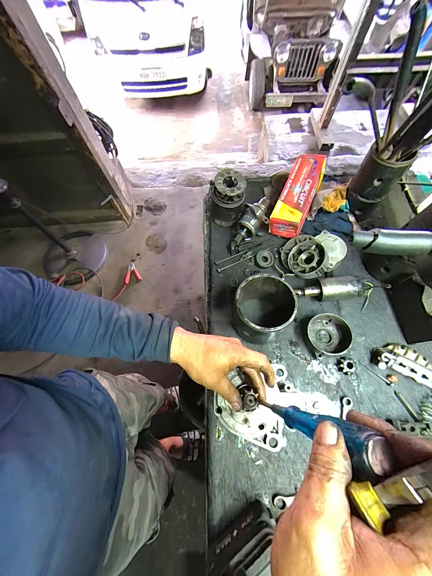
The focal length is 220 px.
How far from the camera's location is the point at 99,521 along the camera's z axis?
25.9 centimetres

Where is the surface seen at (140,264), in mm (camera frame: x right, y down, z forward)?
(-515, -163, 1482)

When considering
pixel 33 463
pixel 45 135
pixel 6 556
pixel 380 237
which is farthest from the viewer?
pixel 45 135

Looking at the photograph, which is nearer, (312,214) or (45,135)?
(312,214)

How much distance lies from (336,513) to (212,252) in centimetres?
49.3

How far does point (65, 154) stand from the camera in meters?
1.101

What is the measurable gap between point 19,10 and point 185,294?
1246 millimetres

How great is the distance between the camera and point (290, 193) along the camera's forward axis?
52.2cm

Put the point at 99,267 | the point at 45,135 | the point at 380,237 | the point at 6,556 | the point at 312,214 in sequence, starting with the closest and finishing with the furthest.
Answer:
1. the point at 6,556
2. the point at 380,237
3. the point at 312,214
4. the point at 45,135
5. the point at 99,267

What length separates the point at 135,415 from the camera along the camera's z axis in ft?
1.644

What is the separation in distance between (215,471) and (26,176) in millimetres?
1589

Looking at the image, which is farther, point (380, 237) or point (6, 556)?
point (380, 237)

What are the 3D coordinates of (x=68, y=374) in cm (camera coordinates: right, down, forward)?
(-29.1, 17.0, 42.9)

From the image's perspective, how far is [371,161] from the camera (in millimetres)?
437

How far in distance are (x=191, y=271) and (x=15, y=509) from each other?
1.293m

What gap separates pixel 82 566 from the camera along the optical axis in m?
0.228

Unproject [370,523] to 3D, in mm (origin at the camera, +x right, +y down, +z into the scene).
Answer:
(84, 128, 119)

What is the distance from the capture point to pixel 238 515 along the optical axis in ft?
1.162

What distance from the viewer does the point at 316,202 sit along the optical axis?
0.540 metres

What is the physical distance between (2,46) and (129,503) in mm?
1426

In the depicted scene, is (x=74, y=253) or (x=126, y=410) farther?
(x=74, y=253)

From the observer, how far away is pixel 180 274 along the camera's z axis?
1.450m

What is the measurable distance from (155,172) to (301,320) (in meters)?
2.144
